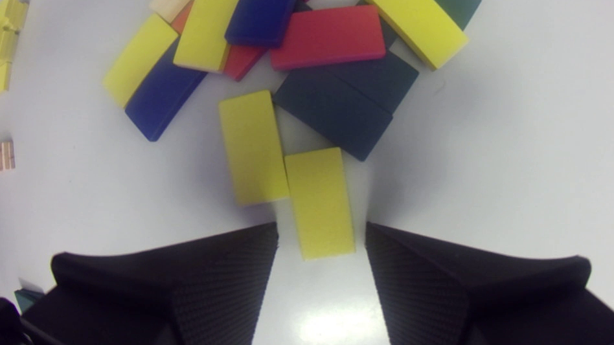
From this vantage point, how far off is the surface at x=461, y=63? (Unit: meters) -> 0.11 meters
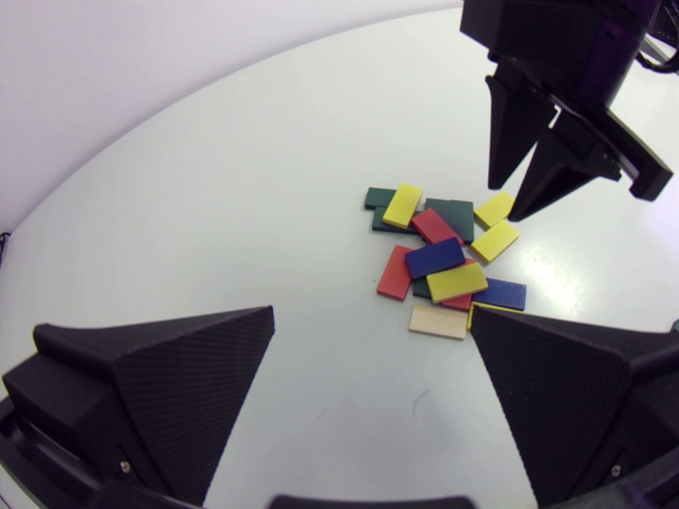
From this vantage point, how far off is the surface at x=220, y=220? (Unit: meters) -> 0.30 meters
